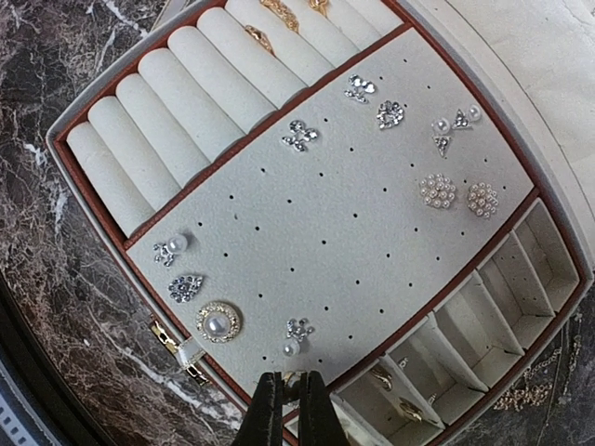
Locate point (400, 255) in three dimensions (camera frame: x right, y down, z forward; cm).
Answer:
(4.0, 1.2, 11.0)

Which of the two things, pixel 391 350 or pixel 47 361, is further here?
pixel 47 361

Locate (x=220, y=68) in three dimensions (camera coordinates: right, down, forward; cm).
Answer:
(-2.6, -6.0, 11.0)

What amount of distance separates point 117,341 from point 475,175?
21.1 centimetres

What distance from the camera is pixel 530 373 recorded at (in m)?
0.171

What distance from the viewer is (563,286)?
0.115 meters

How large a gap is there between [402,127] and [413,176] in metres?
0.019

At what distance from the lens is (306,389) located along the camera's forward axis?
81 millimetres

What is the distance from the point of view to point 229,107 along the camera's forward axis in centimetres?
11.1

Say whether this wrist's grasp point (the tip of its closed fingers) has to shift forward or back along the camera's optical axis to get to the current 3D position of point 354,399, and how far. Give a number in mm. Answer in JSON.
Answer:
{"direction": "forward", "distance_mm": 30}

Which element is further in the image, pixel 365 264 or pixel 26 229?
pixel 26 229

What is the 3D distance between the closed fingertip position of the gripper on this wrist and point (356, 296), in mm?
39

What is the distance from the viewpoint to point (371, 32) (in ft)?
0.367

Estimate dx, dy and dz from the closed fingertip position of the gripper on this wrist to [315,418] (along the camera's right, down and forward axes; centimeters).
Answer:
(0.6, -0.5, -2.7)

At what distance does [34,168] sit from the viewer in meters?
0.170

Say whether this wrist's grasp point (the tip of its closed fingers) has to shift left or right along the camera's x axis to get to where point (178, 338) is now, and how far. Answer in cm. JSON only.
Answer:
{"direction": "left", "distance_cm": 4.0}

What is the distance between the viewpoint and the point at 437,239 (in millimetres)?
110

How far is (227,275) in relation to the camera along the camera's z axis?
108 mm

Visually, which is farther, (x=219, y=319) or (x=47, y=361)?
(x=47, y=361)

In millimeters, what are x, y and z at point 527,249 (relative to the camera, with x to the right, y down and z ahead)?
(119, 13, 128)

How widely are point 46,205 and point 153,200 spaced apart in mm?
127

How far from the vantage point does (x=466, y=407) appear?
0.110 metres

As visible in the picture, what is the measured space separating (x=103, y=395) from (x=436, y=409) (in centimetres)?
20.3

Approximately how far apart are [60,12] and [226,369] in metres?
0.284

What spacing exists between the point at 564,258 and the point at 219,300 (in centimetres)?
15.7
